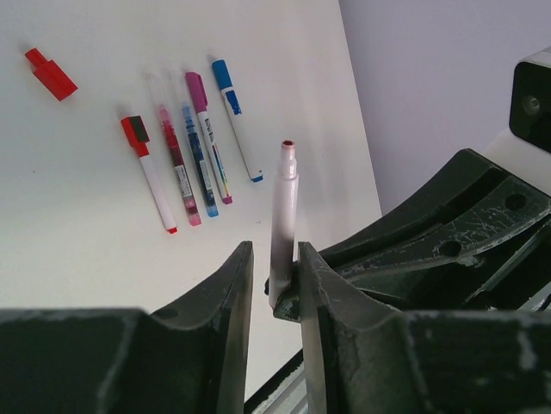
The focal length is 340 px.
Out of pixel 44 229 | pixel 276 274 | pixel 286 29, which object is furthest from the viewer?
pixel 286 29

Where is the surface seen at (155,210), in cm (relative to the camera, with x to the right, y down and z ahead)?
(-10.7, 0.3, 29.2)

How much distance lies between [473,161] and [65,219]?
255 millimetres

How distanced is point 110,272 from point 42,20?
0.618ft

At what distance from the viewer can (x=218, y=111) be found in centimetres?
37.5

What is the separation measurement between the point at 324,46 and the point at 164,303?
1.851 ft

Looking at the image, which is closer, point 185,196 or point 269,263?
point 185,196

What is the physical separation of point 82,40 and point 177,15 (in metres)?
0.119

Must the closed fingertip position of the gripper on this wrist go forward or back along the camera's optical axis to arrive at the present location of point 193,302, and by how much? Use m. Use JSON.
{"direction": "back", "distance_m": 0.068}

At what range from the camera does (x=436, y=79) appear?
2.337 feet

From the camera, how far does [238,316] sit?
9.7 centimetres

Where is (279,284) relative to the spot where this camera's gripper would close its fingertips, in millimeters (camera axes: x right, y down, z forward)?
(3, 14, -5)

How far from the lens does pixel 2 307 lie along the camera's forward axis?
0.197 meters

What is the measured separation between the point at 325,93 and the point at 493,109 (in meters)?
0.348

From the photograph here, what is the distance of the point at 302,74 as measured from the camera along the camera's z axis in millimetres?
552

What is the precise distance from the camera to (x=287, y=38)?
1.735ft

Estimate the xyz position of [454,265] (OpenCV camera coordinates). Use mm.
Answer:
(83, 27, 157)

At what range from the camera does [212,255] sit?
33.8 cm

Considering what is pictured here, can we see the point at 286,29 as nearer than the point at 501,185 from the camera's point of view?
No

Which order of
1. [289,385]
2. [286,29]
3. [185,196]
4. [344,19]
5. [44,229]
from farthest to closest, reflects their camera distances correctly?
[344,19] → [286,29] → [289,385] → [185,196] → [44,229]

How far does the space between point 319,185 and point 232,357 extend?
0.473 m

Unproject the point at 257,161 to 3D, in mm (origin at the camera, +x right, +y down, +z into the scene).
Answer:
(-25, -56, 412)

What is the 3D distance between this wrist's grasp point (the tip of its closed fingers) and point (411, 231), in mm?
67

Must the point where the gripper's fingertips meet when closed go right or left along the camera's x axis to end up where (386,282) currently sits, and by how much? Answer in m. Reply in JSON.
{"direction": "right", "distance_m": 0.051}

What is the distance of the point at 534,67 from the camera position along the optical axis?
0.144m

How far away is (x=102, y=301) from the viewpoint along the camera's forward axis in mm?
244

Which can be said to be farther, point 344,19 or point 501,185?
point 344,19
